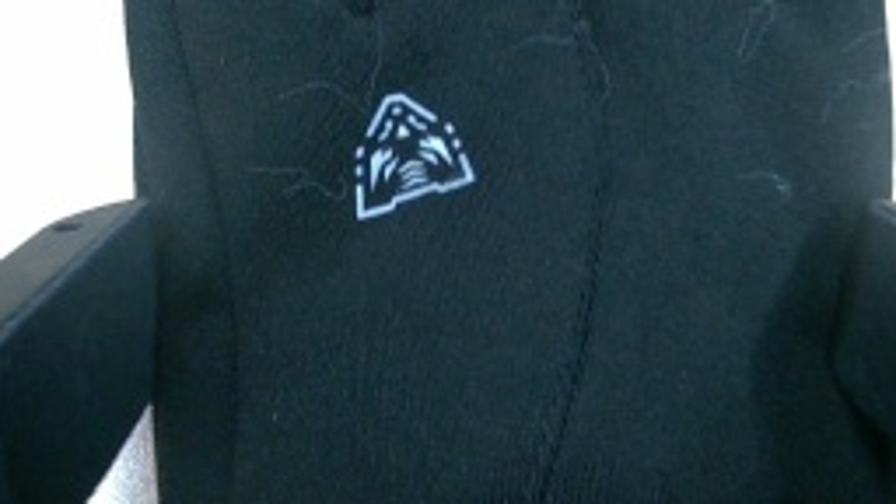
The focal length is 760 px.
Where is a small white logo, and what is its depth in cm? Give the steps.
Position in the image: (414, 166)
Edges: (355, 165), (454, 131)
Apparent span = √((454 − 355)² + (165 − 131)²) = 105 px
Physical span ≈ 1.4 cm
Distance = focal length × physical span ÷ apparent span = 760 × 1.4 ÷ 105 = 10.1 cm
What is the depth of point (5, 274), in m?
0.07
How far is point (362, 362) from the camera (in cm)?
9.1
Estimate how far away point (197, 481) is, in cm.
9.1
